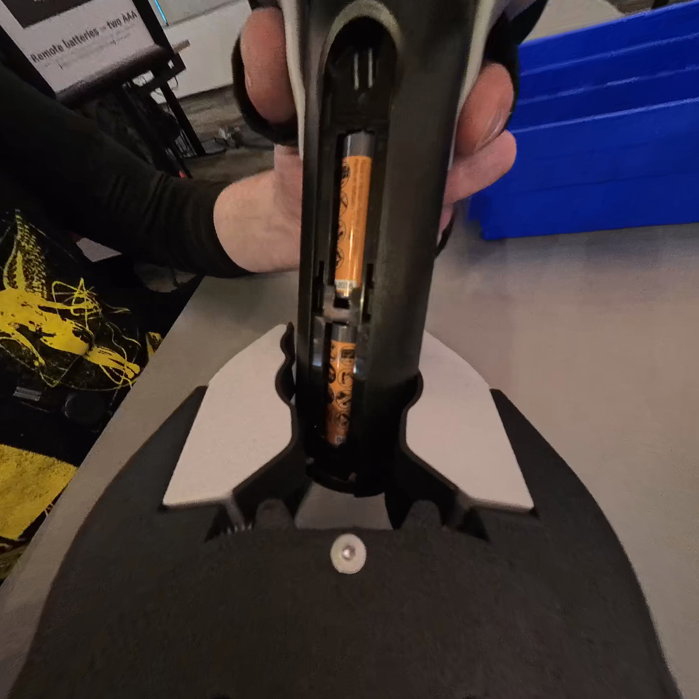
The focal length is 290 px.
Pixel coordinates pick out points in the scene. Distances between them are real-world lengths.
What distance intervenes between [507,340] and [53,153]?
434 mm

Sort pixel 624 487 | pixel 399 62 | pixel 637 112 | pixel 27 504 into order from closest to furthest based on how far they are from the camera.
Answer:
pixel 399 62, pixel 624 487, pixel 637 112, pixel 27 504

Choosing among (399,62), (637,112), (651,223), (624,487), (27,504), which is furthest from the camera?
(651,223)

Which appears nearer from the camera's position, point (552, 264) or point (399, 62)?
point (399, 62)

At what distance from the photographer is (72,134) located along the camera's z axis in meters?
0.27

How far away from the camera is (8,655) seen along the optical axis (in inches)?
7.20

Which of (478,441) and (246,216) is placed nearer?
(478,441)

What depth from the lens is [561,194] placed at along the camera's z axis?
0.25m

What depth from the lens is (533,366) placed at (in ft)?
0.71

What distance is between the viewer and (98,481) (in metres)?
0.24

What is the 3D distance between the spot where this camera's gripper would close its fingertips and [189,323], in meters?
0.26

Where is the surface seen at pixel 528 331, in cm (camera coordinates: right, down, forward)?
(14.3, -1.5, 23.5)

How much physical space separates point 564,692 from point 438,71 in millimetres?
109

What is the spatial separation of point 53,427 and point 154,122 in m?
3.19

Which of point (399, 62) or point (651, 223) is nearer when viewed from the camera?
point (399, 62)

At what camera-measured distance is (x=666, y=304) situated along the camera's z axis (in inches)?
8.77

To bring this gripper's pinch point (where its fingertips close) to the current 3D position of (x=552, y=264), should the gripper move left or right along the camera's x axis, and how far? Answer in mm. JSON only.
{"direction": "right", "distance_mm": 186}

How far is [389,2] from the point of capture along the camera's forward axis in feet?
0.20

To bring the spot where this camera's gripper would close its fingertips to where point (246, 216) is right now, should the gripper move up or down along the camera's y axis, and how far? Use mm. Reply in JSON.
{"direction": "up", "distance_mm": 110}

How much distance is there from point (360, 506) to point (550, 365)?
0.17 metres

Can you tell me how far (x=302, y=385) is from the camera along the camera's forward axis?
0.10 metres

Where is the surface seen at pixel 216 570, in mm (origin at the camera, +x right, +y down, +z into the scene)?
(-21, 35, 47)

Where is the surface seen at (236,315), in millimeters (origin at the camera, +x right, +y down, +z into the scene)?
(-124, -38, 322)

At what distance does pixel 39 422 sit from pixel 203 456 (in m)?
0.28

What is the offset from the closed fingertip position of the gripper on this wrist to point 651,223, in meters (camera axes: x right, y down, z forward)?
(0.271, -0.105, 0.120)

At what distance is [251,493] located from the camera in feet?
0.21

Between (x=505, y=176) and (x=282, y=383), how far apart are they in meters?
0.26
